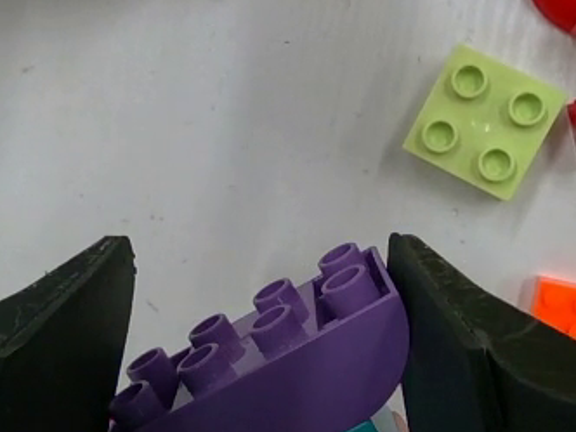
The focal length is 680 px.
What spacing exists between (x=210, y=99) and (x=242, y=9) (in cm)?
3.0

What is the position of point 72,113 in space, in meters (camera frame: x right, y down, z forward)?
(-0.074, -0.035, 0.229)

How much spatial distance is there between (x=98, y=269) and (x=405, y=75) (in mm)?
116

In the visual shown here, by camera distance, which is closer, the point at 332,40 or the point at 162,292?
the point at 332,40

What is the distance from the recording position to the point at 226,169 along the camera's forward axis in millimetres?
216

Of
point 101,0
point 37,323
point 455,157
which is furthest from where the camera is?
point 101,0

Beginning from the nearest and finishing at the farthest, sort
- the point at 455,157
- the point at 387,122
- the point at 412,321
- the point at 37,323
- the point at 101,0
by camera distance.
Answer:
the point at 37,323 → the point at 412,321 → the point at 455,157 → the point at 387,122 → the point at 101,0

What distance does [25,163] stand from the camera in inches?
9.26

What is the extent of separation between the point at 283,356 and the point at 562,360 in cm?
5.3

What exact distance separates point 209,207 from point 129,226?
29mm

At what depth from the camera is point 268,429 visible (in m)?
0.123

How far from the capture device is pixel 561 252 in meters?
0.191

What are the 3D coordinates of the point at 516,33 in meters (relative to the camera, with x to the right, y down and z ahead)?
(0.065, -0.052, 0.190)

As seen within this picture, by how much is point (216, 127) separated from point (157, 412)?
0.110 meters

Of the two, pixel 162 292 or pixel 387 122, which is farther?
pixel 162 292

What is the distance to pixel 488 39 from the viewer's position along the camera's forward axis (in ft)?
0.629

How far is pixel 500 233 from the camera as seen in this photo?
0.195m

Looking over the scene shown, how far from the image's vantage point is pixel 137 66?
221 millimetres

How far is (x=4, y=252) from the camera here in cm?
24.0

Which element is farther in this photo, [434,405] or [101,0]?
[101,0]

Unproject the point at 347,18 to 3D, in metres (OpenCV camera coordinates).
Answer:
(0.018, -0.060, 0.202)

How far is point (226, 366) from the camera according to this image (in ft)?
0.413
